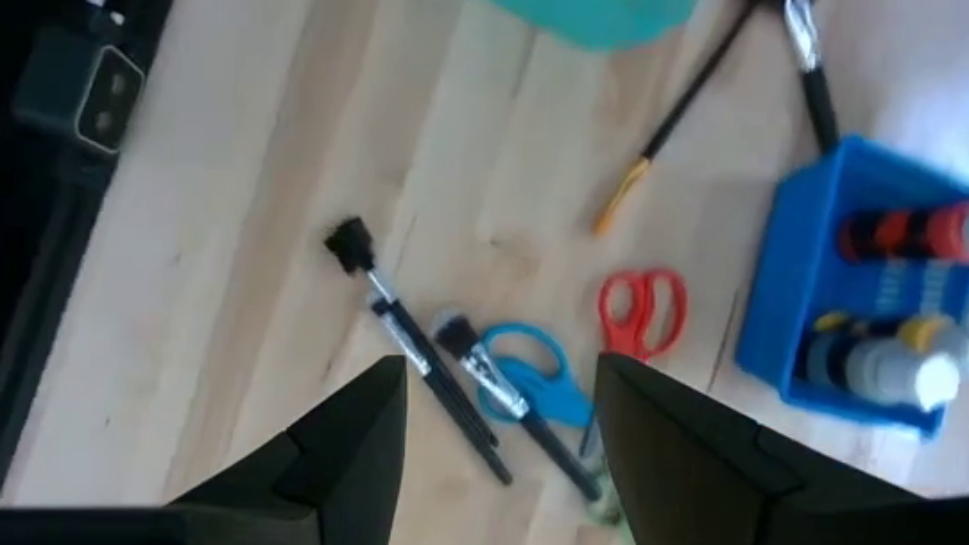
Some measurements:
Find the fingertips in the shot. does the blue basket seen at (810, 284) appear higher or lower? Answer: higher
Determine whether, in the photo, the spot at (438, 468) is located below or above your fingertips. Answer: below
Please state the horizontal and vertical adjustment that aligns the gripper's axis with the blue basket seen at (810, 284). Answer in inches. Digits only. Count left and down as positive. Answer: (-7.0, 2.1)
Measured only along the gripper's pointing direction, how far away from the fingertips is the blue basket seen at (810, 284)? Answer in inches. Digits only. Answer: 8.0
